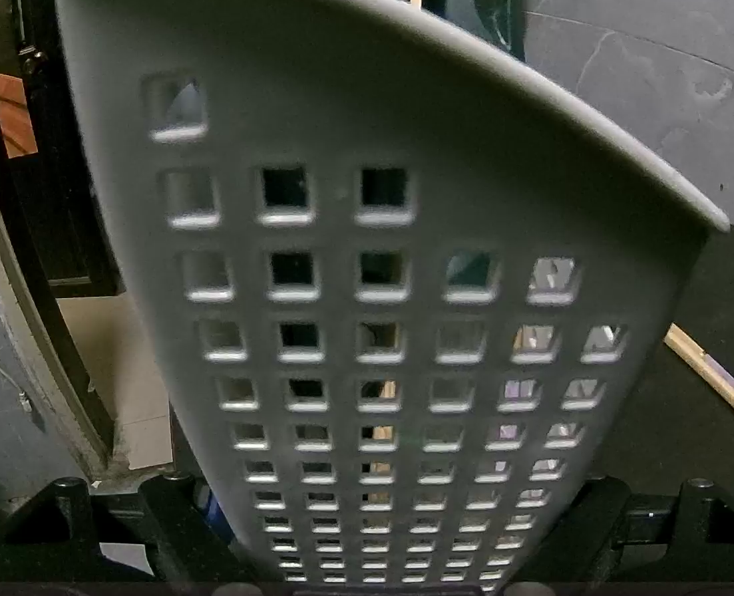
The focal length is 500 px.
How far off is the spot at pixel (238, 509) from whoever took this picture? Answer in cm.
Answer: 9 cm
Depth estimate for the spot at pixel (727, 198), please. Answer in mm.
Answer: 389 mm
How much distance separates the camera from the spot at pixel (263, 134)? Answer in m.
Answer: 0.05 m
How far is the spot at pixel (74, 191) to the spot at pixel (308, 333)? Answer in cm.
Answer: 164 cm
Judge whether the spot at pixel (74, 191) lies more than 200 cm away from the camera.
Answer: nope
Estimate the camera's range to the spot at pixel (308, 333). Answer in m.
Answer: 0.06 m
